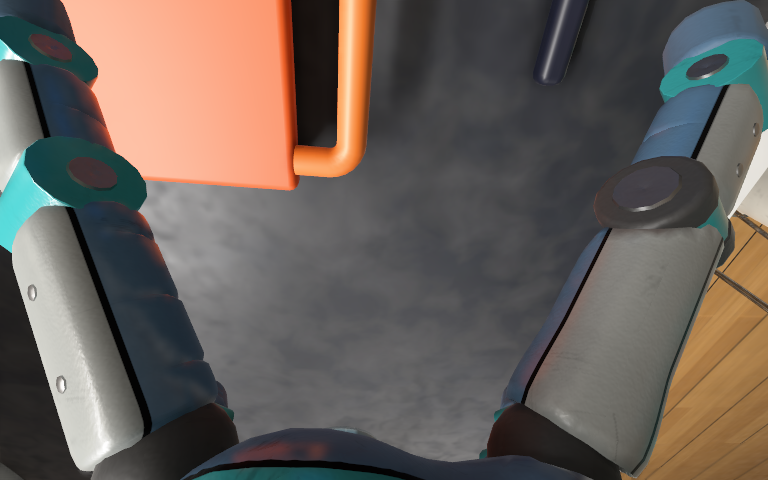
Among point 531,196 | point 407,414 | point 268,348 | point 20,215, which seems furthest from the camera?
point 407,414

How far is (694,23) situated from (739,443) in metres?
3.737

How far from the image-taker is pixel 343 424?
0.431 m

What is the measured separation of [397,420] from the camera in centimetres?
43.0

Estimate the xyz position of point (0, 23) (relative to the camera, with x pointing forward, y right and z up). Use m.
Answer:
(0.054, -0.061, 0.035)

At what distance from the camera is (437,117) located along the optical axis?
0.703ft

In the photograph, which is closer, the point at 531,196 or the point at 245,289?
the point at 531,196

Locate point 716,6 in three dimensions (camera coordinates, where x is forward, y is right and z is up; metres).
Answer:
(0.067, 0.065, 0.046)

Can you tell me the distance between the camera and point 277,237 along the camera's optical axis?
0.864ft

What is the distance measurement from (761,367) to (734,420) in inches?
24.53

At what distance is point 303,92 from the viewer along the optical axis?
204 mm

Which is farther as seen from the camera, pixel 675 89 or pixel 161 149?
pixel 161 149

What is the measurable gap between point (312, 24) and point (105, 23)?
93 millimetres

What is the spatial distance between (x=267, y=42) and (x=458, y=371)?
1.139 feet

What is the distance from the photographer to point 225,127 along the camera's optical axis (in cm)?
17.4

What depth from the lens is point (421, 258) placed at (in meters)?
0.280

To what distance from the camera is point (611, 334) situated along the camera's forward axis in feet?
0.143

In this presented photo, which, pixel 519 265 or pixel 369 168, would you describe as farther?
pixel 519 265

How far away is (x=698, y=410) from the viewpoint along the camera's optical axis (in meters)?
2.139

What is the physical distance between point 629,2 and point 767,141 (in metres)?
0.138

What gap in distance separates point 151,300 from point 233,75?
0.486ft

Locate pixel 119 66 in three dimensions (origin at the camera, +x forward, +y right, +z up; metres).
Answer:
(0.157, -0.122, 0.080)

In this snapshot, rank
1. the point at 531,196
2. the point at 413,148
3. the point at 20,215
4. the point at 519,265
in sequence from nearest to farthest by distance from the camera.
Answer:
the point at 20,215 < the point at 413,148 < the point at 531,196 < the point at 519,265
